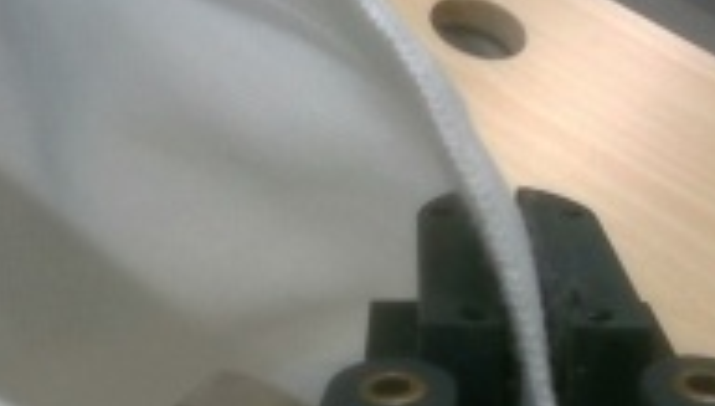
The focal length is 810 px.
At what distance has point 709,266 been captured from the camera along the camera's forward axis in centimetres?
32.7

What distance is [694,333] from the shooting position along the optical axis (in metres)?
0.302

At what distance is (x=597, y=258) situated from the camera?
87mm

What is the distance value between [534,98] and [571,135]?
2.6cm

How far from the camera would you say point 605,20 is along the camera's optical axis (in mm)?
430

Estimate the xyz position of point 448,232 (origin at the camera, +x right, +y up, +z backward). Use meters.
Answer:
(0.011, -0.003, -0.093)

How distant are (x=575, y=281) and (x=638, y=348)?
11mm

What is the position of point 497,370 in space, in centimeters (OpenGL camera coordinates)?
(1.4, -1.6, -7.7)

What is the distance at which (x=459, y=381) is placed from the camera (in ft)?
0.255

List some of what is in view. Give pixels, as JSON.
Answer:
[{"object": "stitched white hem", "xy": [456, 147]}]

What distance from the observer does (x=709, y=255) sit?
331mm

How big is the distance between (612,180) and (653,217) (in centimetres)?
2.5

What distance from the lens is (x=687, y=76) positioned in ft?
1.349

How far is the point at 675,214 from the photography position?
13.57 inches
